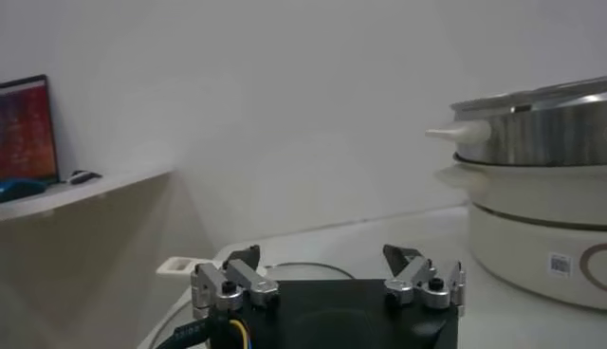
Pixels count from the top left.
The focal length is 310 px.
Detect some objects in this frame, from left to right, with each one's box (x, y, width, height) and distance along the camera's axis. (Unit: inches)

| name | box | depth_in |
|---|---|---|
| blue computer mouse | [0, 179, 47, 24] | 18.1 |
| white electric steamer pot | [427, 78, 180, 231] | 11.7 |

